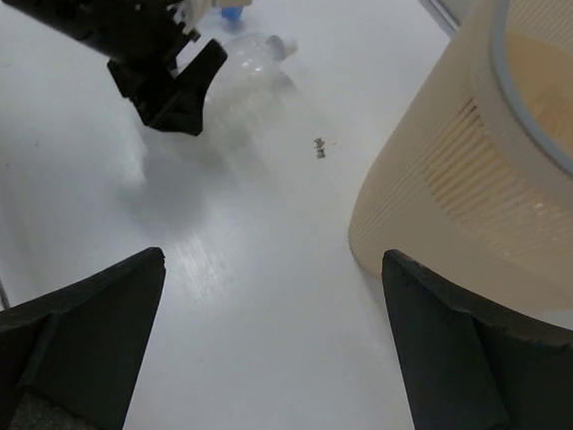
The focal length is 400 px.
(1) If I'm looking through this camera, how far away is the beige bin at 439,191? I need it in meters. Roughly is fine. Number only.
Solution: 0.27
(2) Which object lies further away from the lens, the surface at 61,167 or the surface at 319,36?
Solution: surface at 319,36
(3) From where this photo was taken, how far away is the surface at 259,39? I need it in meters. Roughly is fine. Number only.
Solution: 0.56
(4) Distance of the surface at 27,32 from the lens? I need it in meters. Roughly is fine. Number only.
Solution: 0.50
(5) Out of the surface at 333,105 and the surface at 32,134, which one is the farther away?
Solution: surface at 333,105
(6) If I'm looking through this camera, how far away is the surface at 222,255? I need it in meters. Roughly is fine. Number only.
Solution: 0.44
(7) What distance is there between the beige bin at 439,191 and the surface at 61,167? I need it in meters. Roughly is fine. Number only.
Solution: 0.40
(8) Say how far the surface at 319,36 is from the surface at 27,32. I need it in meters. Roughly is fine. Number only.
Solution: 0.39
